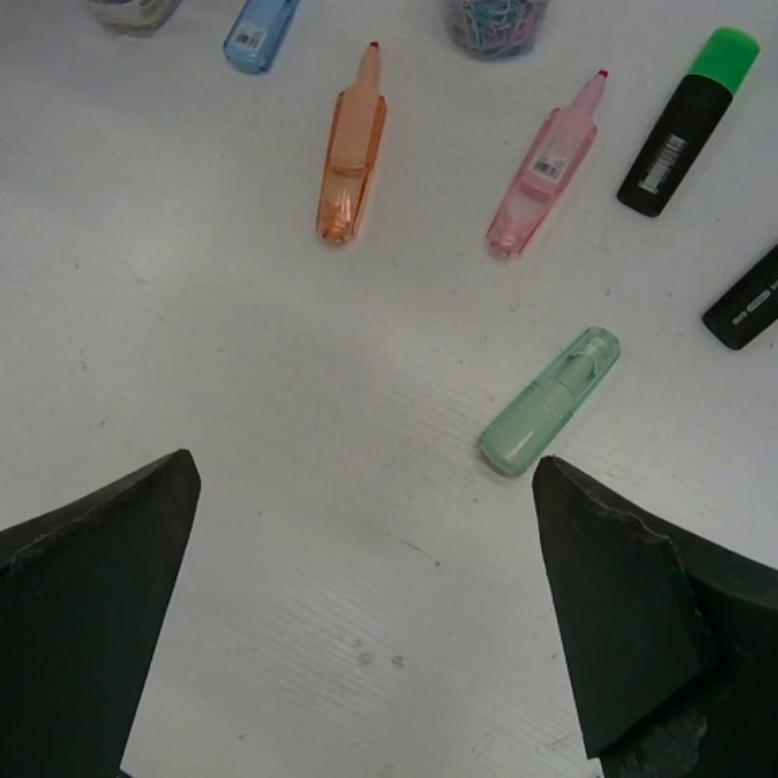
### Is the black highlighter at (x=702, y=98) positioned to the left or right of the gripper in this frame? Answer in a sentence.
To bring the tool in line with the black highlighter at (x=702, y=98), nudge it right.

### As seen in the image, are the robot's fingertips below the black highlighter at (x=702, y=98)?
Yes.

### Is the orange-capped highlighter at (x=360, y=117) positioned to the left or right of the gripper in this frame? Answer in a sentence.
To bring the tool in line with the orange-capped highlighter at (x=360, y=117), nudge it left.

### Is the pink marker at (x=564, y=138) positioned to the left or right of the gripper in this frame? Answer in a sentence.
To bring the tool in line with the pink marker at (x=564, y=138), nudge it right.

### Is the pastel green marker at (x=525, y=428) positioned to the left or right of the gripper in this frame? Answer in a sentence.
To bring the tool in line with the pastel green marker at (x=525, y=428), nudge it right.

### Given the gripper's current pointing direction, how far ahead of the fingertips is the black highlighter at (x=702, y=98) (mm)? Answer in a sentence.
Measured along the approach axis, the fingertips are short of the black highlighter at (x=702, y=98) by 237 mm.

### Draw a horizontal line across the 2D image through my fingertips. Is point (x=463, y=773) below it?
Yes.

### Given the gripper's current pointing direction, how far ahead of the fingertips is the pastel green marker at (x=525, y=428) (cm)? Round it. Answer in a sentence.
The pastel green marker at (x=525, y=428) lies ahead of the gripper tips, along the gripper axis, by 10 cm.

